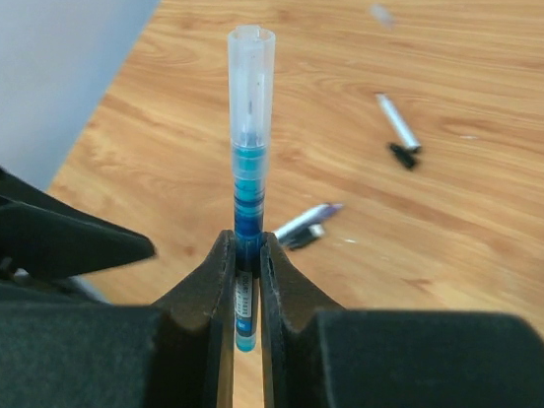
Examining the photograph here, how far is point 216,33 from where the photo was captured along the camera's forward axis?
586 millimetres

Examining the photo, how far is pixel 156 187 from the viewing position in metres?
0.53

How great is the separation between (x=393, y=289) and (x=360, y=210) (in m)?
0.08

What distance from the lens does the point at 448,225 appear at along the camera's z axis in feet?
1.18

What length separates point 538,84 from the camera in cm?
36.4

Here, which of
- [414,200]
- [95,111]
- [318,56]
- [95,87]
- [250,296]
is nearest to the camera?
[250,296]

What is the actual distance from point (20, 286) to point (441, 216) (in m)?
0.34

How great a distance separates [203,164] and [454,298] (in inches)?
13.03

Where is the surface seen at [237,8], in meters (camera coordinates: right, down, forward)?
(-0.055, -0.306, 0.584)

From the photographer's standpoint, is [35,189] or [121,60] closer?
[35,189]

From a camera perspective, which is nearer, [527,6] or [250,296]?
[250,296]

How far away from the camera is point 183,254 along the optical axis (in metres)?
0.47

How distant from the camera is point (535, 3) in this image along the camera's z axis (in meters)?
0.39

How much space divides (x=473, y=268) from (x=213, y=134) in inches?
13.62

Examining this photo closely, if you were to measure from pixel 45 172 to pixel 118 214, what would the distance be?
0.853ft

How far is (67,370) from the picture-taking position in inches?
1.18

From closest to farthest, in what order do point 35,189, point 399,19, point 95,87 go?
point 35,189
point 399,19
point 95,87

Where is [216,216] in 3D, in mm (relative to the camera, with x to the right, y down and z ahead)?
(-69, 15, 473)

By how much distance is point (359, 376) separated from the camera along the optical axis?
3.1 centimetres

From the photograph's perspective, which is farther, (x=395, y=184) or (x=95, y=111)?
(x=95, y=111)

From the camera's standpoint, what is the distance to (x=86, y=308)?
0.110 ft

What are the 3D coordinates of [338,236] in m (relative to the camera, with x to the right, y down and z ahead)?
(0.068, 0.033, 0.400)
